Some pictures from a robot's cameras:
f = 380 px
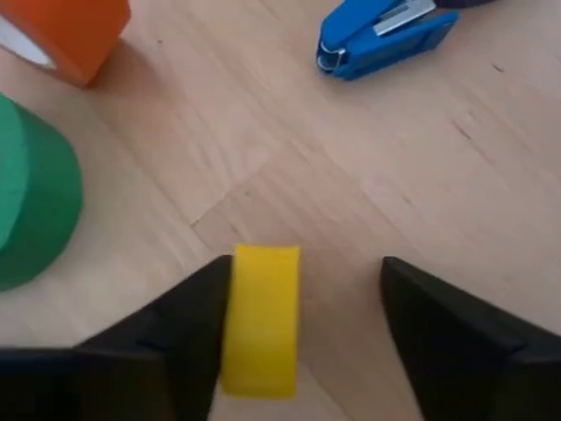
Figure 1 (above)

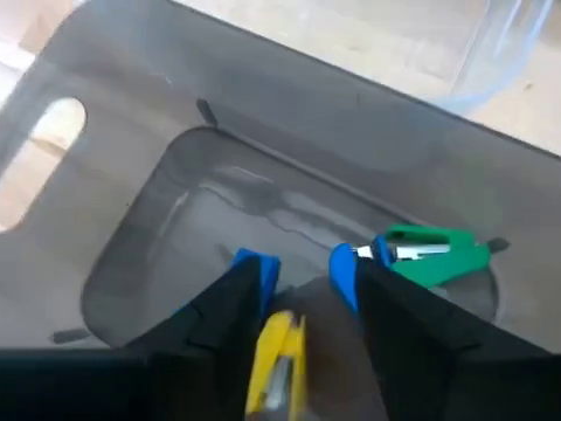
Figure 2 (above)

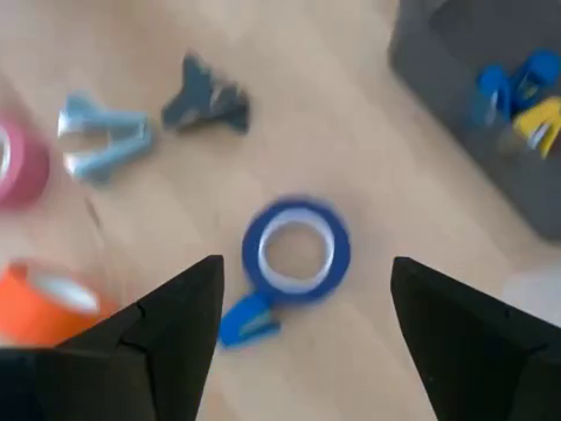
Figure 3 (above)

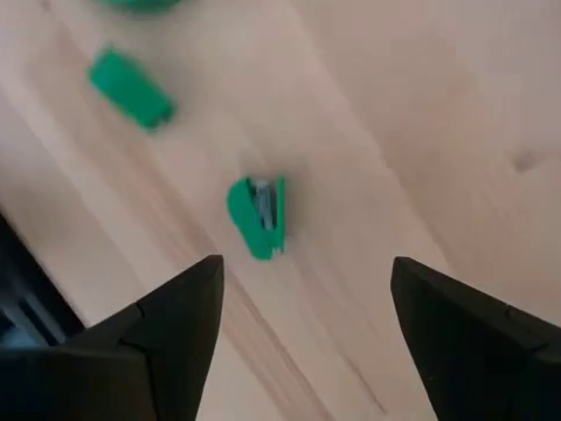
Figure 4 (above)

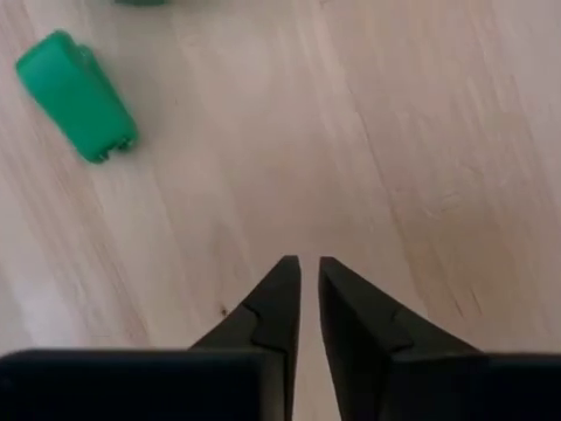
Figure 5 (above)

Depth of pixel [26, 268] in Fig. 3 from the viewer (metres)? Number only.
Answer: 0.218
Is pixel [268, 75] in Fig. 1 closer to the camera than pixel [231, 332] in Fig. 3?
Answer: yep
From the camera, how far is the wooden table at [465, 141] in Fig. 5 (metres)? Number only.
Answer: 0.118
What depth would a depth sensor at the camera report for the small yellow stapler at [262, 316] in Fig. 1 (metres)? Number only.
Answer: 0.089
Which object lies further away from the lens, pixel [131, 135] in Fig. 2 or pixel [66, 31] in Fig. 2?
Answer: pixel [131, 135] in Fig. 2
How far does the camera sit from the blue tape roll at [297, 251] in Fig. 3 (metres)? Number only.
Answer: 0.238
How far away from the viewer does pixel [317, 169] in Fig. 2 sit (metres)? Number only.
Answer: 0.185
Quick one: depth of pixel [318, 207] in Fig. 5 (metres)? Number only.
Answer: 0.126
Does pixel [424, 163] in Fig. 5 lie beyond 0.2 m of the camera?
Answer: nope
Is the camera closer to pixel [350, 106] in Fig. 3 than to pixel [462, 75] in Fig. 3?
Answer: nope
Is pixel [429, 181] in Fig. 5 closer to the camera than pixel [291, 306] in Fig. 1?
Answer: nope
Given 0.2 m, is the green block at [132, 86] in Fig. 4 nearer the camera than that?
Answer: yep
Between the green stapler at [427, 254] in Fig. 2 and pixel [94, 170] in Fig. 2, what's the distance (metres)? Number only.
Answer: 0.148
